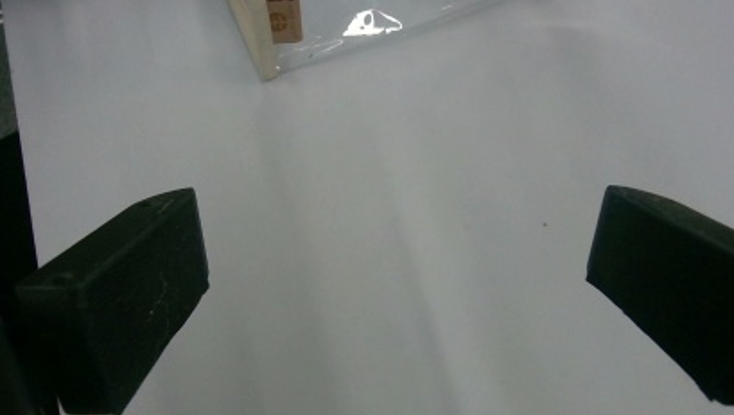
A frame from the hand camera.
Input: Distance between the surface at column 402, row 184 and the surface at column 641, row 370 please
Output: 16.5 cm
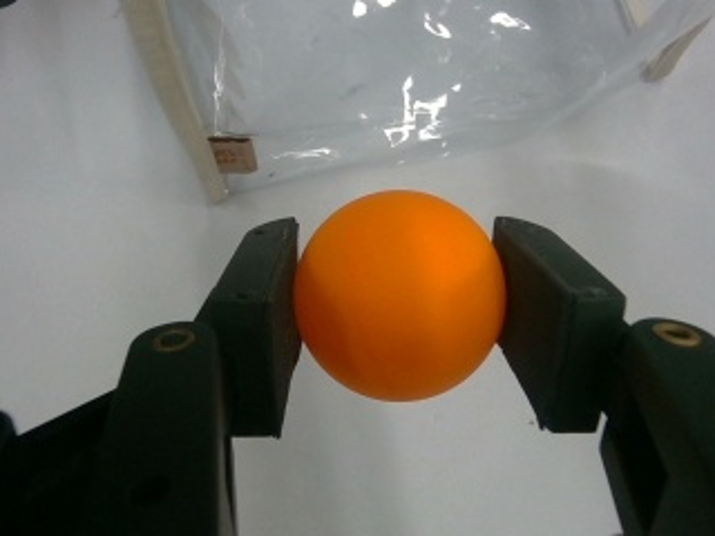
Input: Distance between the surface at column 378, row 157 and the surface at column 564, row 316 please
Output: 19.2 cm
